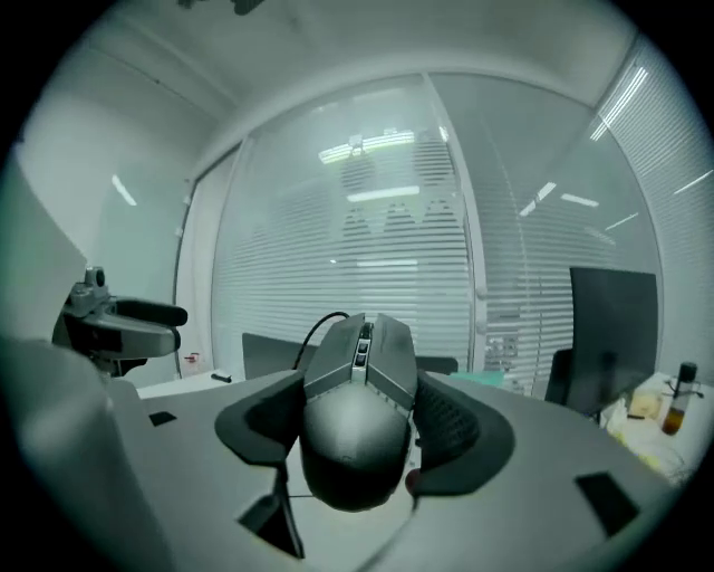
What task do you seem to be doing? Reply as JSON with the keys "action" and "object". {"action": "holding", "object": "computer mouse"}
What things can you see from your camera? I can see a computer mouse, dark monitors, a bottle of amber liquid, glass partitions with blinds, ceiling lights and a grey and black mechanical device on the left.
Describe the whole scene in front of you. My gripper's fingers are on either side of a dark grey computer mouse, with a black cable curving away behind it. Beyond it is an office-like room with glass partitions, white blinds and dark monitors. On the right, a bottle of dark amber liquid stands on a white surface among some clutter.
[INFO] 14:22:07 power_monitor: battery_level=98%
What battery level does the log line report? The log line reports a battery level of 98%.
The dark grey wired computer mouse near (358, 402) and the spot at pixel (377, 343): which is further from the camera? the spot at pixel (377, 343)
